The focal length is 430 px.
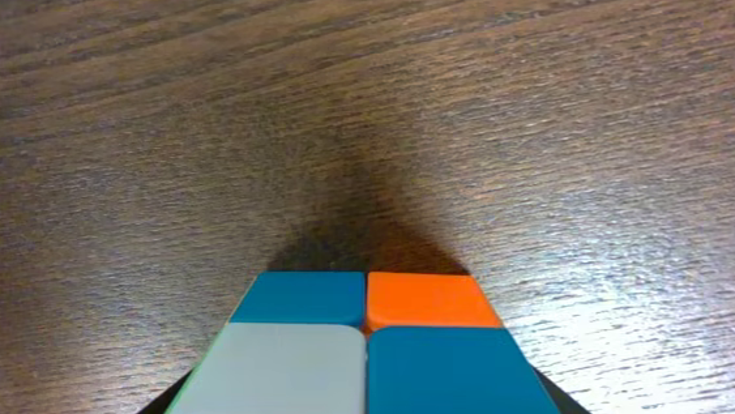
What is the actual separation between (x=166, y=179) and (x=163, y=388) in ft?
0.179

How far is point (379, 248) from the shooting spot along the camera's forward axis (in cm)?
9.8

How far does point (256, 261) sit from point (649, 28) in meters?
0.099

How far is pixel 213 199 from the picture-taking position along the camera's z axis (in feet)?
0.316

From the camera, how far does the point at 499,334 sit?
0.074 m

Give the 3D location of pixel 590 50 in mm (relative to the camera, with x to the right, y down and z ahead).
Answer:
(47, -33, 88)

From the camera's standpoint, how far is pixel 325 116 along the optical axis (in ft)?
0.300

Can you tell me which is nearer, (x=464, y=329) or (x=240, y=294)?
(x=464, y=329)

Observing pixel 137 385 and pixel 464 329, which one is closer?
pixel 464 329

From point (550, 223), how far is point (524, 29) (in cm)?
4.3

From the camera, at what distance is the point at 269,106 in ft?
0.299

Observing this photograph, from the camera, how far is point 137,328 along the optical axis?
104 millimetres

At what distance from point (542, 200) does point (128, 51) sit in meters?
0.096

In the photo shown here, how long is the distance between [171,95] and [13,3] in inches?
1.46

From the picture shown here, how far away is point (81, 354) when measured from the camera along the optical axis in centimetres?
10.6

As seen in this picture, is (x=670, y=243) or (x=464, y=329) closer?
(x=464, y=329)

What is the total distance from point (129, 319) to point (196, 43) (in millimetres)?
68

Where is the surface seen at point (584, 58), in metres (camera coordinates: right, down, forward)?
(0.045, -0.031, 0.088)

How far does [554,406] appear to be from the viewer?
0.194 ft

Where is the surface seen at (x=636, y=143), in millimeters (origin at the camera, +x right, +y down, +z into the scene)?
(59, -14, 92)

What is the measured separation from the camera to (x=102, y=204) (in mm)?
97
